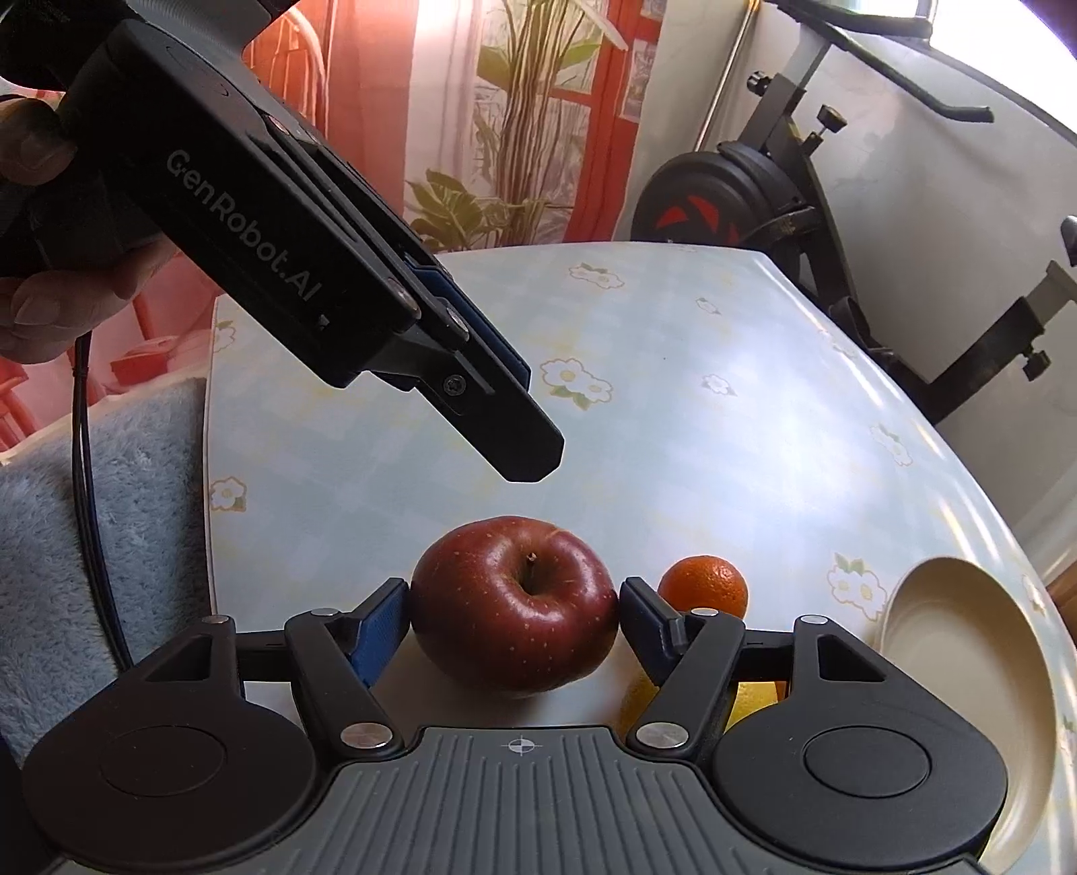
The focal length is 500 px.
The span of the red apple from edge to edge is 2.2 inches.
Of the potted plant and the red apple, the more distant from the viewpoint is the potted plant.
